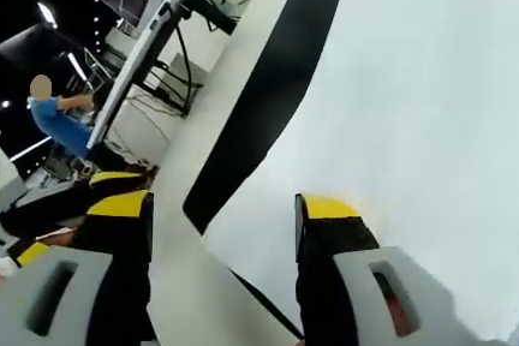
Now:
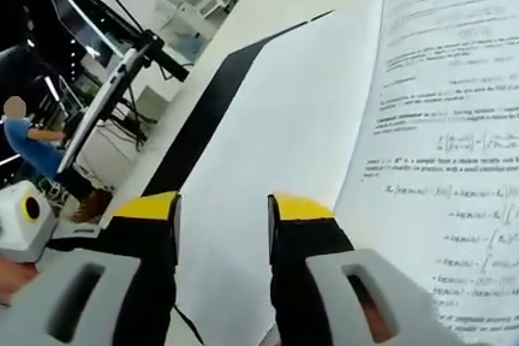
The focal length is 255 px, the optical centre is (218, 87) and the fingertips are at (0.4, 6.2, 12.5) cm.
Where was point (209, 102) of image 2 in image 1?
[286, 40]
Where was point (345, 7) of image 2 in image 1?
out of view
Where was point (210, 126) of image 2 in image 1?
[301, 65]
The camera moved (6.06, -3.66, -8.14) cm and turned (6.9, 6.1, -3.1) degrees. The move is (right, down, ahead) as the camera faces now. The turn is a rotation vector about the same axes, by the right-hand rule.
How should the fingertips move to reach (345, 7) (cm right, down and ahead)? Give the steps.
Same point in image 1: out of view, so can't triangulate
Depth ≈ 22.8 cm
Right of the camera ≈ 12.9 cm
Down from the camera ≈ -8.2 cm
From the fingertips = (right, down, depth) - fingertips = (12.9, -8.2, 22.8) - (0.4, 6.2, 12.5) = (12.5, -14.4, 10.3) cm
Is that point where the fingertips would close? no
